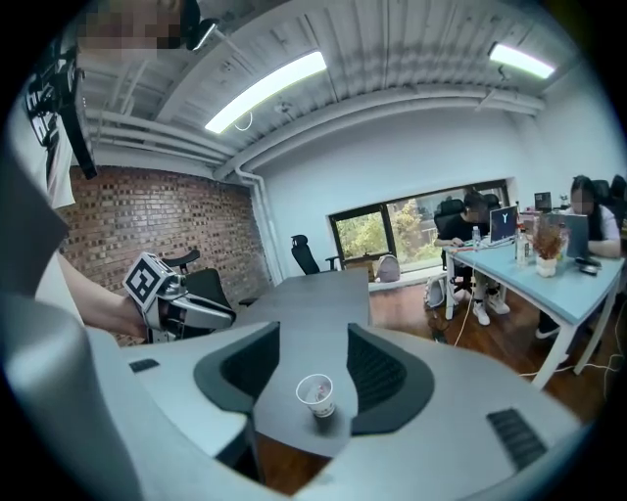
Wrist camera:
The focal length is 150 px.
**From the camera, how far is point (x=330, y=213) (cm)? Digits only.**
212.3

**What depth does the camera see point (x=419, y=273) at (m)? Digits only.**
1.933

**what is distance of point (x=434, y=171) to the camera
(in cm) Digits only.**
156.1

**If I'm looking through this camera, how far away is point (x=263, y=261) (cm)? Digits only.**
248.1

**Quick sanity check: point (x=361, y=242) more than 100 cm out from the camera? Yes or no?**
yes

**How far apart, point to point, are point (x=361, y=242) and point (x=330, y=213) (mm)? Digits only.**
644

